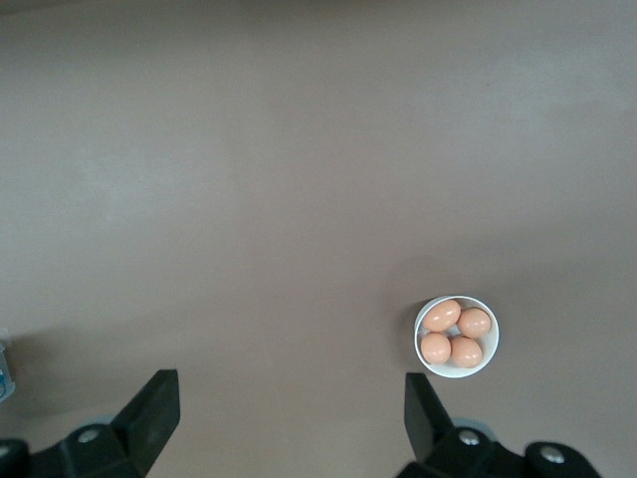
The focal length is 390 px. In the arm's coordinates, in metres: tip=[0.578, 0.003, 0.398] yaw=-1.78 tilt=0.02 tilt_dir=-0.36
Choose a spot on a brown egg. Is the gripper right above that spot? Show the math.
Brown egg: pixel (474, 323)
Where the gripper would land: (310, 255)
Offset right in the picture ≈ 0.227 m
Offset up in the picture ≈ -0.091 m
Picture right, in the arm's axes = (cos(yaw), sin(yaw)) = (cos(-1.78), sin(-1.78)) = (-0.208, -0.978)
Picture up, in the arm's axes = (-sin(yaw), cos(yaw)) = (0.978, -0.208)
Move = offset right × picture right + offset up × picture up = 0.227 × (-0.208, -0.978) + (-0.091) × (0.978, -0.208) = (-0.136, -0.203) m
Target = tip + move = (0.578, 0.003) + (-0.136, -0.203) = (0.442, -0.200) m
Length of the move = √((-0.136)² + (-0.203)²) = 0.244 m
Lined up (within 0.02 m)? 0.244 ≥ 0.02, so no
